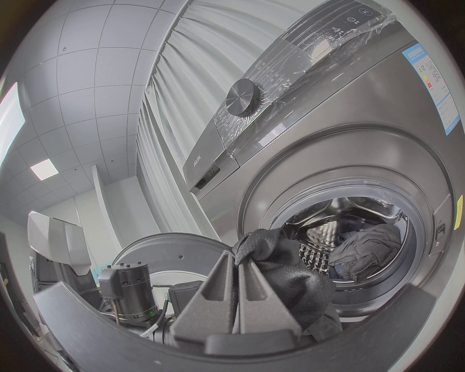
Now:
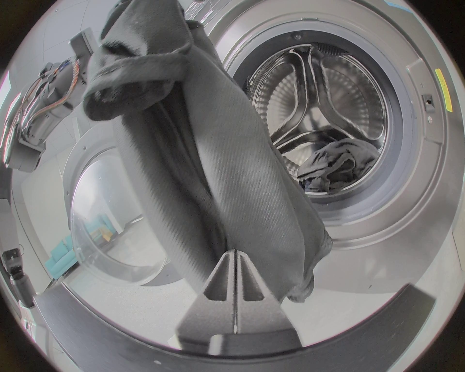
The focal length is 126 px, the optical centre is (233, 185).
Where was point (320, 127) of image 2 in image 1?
[346, 208]
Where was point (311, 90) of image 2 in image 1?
hidden
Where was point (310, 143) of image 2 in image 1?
[336, 221]
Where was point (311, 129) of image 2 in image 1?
[337, 209]
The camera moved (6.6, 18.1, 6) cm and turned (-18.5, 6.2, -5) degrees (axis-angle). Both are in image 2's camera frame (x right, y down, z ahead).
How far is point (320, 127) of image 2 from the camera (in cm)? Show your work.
In image 1: (346, 208)
Lens distortion: too large to triangulate
Depth: about 34.0 cm
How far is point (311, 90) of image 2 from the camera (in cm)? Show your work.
In image 1: hidden, so can't triangulate
Depth: about 29.6 cm
